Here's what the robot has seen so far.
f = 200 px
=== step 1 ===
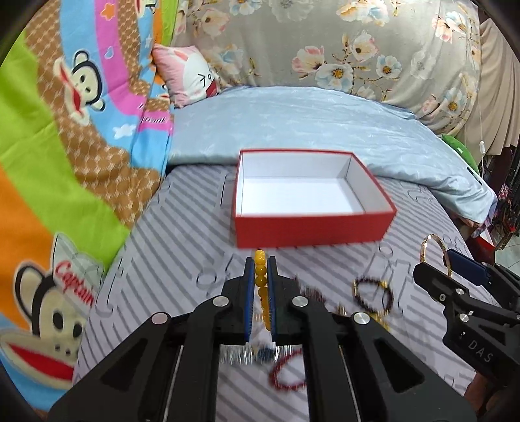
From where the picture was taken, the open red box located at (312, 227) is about 25 centimeters away.
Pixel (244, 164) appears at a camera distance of 38 centimeters.
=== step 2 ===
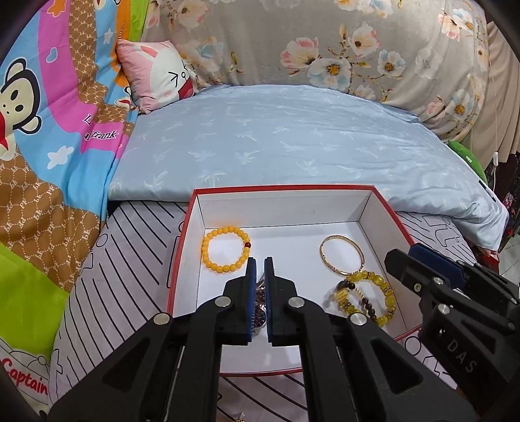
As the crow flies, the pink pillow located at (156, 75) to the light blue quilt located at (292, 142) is 61 centimeters.
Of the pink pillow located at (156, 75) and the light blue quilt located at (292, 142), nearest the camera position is the light blue quilt.
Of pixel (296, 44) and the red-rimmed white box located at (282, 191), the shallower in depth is the red-rimmed white box located at (282, 191).
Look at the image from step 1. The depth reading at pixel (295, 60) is 85 centimeters.
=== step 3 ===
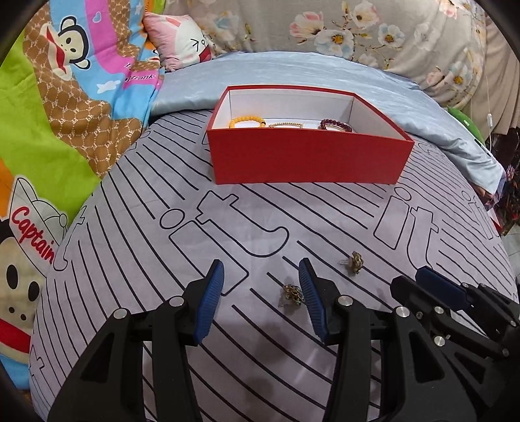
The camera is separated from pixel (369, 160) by 19 centimeters.
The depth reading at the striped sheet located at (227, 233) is 17 centimeters.
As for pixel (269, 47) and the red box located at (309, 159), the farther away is pixel (269, 47).
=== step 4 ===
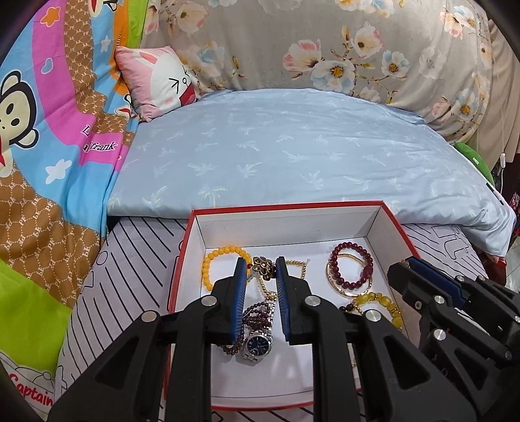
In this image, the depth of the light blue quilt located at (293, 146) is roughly 39 centimeters.
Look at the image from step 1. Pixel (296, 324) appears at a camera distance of 7 centimeters.
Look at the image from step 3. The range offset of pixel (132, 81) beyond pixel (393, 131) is 16 centimeters.
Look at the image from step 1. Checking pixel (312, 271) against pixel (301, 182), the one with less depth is pixel (312, 271).
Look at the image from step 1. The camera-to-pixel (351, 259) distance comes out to 26 centimeters.
